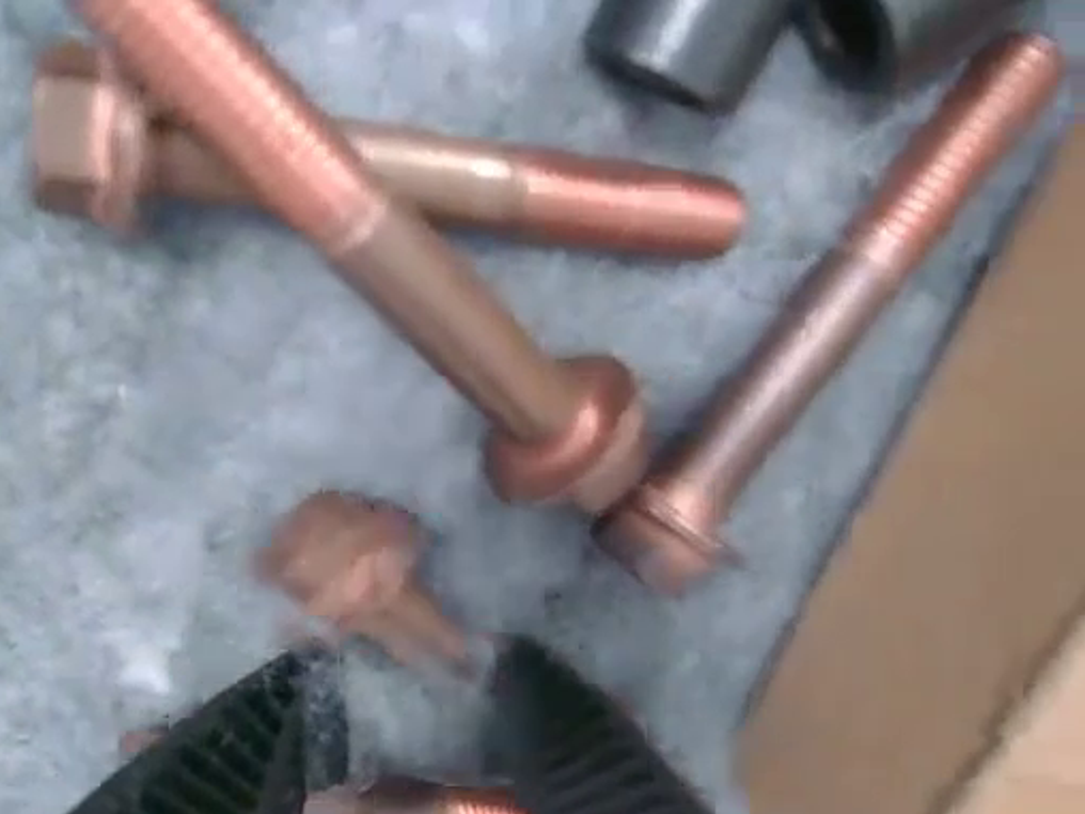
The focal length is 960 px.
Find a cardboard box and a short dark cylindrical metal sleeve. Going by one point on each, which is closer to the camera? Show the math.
Cardboard box: at (917, 736), depth ≈ 11.2 cm
Short dark cylindrical metal sleeve: at (695, 52), depth ≈ 9.1 cm
Comparison: 9.1 < 11.2
Closer: short dark cylindrical metal sleeve
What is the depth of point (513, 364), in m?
0.10
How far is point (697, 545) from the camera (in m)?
0.11
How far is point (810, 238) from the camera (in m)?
0.12
